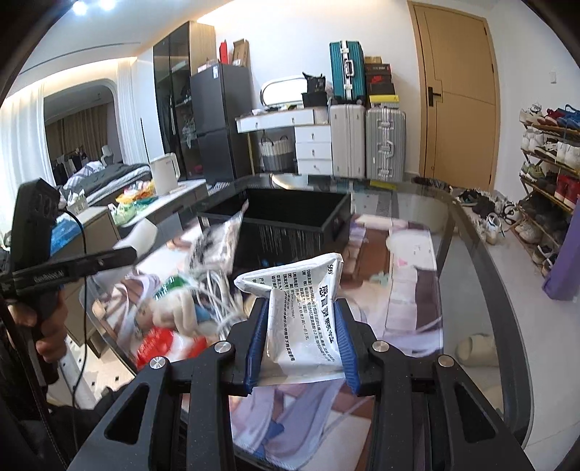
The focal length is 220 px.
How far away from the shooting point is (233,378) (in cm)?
6.6

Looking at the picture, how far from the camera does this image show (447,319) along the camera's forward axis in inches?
7.49

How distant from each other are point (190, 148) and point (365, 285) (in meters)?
2.98

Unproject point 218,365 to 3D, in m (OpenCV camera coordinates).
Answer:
(-0.029, 0.041, 0.068)

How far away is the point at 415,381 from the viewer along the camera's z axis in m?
0.06

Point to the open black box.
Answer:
(290, 217)

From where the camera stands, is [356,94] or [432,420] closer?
[432,420]

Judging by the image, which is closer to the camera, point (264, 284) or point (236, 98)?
point (264, 284)

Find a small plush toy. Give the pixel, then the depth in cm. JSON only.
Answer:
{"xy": [177, 307], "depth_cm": 16.7}

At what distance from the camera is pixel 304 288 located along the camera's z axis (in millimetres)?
124

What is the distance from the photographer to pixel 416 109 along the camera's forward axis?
66.57 inches

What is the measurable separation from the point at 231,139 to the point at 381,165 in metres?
1.57

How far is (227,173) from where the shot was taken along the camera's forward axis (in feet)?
7.68

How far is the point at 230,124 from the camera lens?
2.03m

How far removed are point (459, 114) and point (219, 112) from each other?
2.53 meters

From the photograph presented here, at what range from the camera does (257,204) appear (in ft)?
1.20

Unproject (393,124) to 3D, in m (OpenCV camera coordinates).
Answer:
(0.751, -1.033, 1.490)

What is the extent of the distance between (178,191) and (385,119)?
5.308ft

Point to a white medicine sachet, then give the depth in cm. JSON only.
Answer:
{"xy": [308, 315], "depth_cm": 11.4}

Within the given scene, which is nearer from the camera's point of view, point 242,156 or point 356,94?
point 356,94
